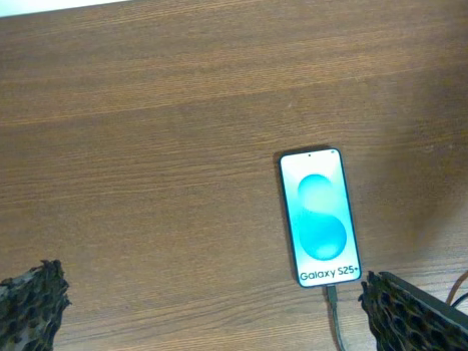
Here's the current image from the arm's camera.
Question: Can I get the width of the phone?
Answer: about 7.6 centimeters

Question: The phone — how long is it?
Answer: about 15.8 centimeters

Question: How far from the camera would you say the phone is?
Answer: about 39.5 centimeters

